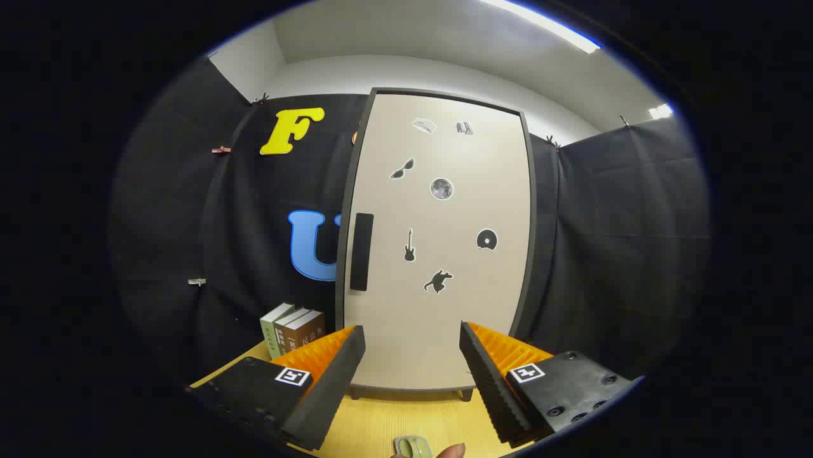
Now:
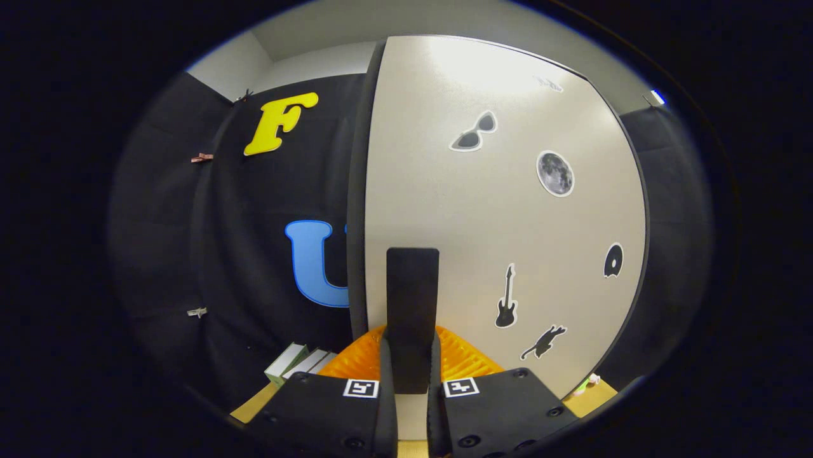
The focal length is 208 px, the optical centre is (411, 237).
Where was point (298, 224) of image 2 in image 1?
[299, 213]
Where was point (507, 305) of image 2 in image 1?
[409, 248]
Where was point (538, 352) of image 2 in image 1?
[436, 288]
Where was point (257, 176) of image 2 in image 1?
[269, 171]
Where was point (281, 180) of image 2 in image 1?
[288, 178]
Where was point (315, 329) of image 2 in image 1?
[302, 296]
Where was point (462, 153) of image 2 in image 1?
[397, 180]
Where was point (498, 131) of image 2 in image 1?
[418, 169]
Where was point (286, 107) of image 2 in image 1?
[298, 117]
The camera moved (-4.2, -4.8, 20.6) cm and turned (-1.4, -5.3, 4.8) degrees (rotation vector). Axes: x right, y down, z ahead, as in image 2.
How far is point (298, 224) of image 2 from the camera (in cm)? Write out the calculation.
Same point in image 1: (299, 213)
Lens distortion: too large to triangulate
Depth by eye ≈ 55.2 cm
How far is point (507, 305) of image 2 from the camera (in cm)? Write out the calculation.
Same point in image 1: (409, 248)
Lens distortion: too large to triangulate
Depth by eye ≈ 15.3 cm
